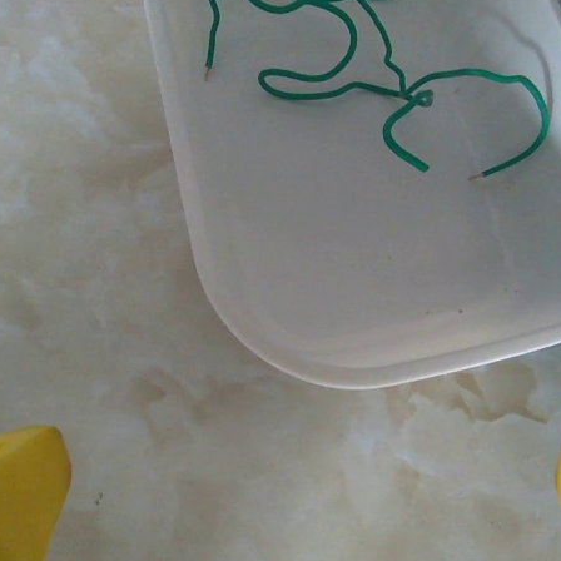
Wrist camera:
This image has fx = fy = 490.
how far r the fingers from the white tray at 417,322
[1] 28 centimeters
[2] 13 centimeters
Answer:
2
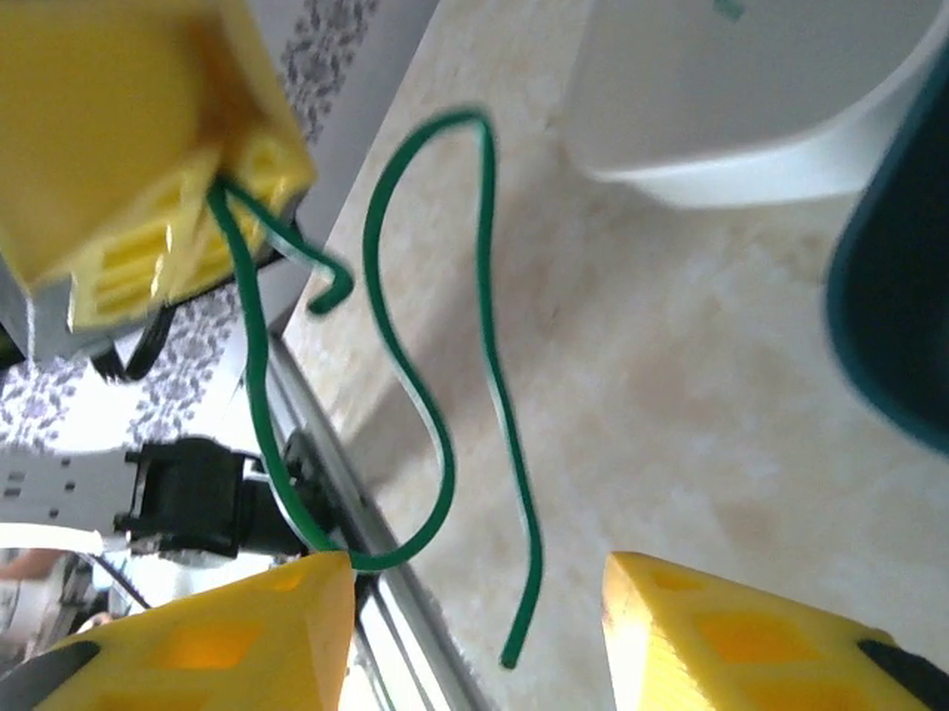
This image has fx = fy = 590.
how far r the fingers from the metal frame rail at 393,637
[1] 33 centimeters
[2] 23 centimeters
[3] 16 centimeters
[4] 11 centimeters
Answer:
1
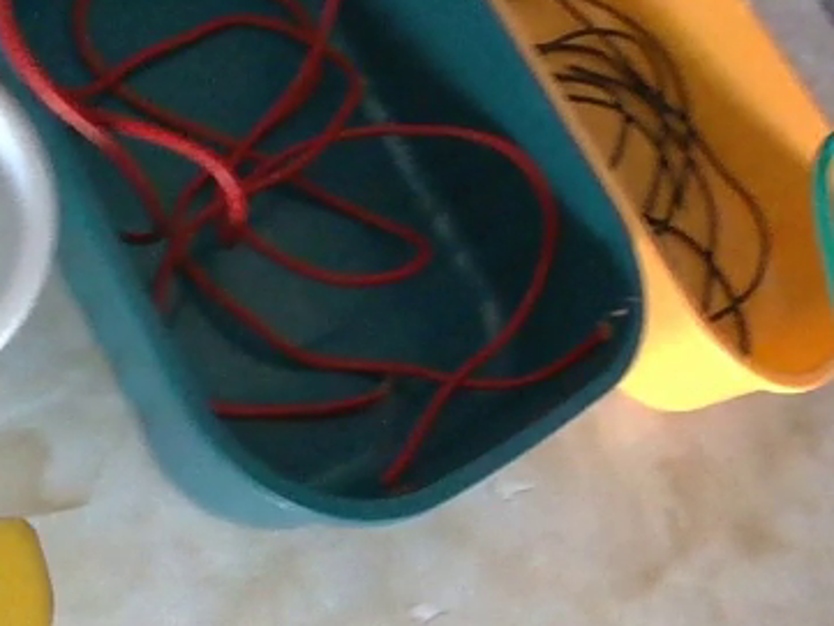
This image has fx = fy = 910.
how far r the fingers from the orange bin at 751,326
[1] 59 centimeters
[2] 20 centimeters
[3] 35 centimeters
[4] 12 centimeters
Answer:
3
